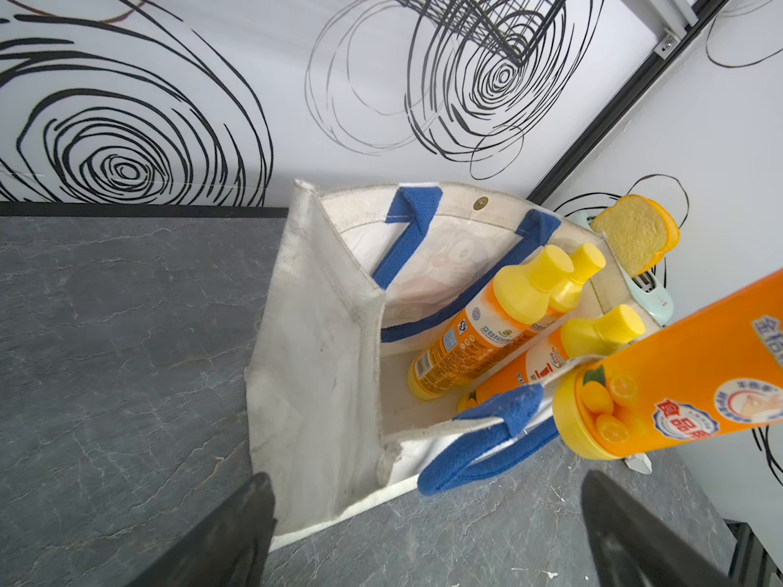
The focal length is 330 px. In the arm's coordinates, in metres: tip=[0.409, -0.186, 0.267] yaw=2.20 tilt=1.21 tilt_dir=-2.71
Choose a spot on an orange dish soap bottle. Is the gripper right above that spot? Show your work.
Orange dish soap bottle: at (503, 310)
Where the gripper would land: (277, 549)
Gap right in the picture ≈ 0.117 m
Gap up in the picture ≈ 0.152 m
Picture right, in the arm's axes = (cos(yaw), sin(yaw)) = (cos(2.20), sin(2.20)) = (-0.589, 0.808)
Picture up, in the arm's axes = (-sin(yaw), cos(yaw)) = (-0.808, -0.589)
Move = gap right × picture right + gap up × picture up = 0.117 × (-0.589, 0.808) + 0.152 × (-0.808, -0.589) = (-0.192, 0.005) m
Target = tip + move = (0.409, -0.186) + (-0.192, 0.005) = (0.217, -0.181) m
Length of the move = √((-0.192)² + 0.005²) = 0.192 m
Lined up (within 0.02 m)? 0.192 ≥ 0.02, so no
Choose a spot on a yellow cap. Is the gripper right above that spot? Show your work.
Yellow cap: at (523, 284)
Where the gripper would land: (277, 549)
Gap right in the picture ≈ 0.120 m
Gap up in the picture ≈ 0.163 m
Picture right, in the arm's axes = (cos(yaw), sin(yaw)) = (cos(2.20), sin(2.20)) = (-0.589, 0.808)
Picture up, in the arm's axes = (-sin(yaw), cos(yaw)) = (-0.808, -0.589)
Move = gap right × picture right + gap up × picture up = 0.120 × (-0.589, 0.808) + 0.163 × (-0.808, -0.589) = (-0.202, 0.001) m
Target = tip + move = (0.409, -0.186) + (-0.202, 0.001) = (0.207, -0.185) m
Length of the move = √((-0.202)² + 0.001²) = 0.202 m
Lined up (within 0.02 m)? 0.202 ≥ 0.02, so no
